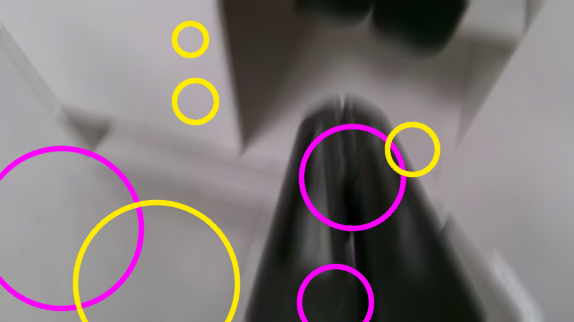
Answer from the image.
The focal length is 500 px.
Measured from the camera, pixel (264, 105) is 25.3 in away.
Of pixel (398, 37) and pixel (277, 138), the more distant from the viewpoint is pixel (277, 138).
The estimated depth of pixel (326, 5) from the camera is 17.0 in.
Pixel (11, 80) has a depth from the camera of 32.8 in.
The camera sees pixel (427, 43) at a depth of 16.4 in.
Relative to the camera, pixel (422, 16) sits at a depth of 16.4 in.
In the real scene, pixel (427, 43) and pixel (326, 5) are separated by 3.7 in, point to point.
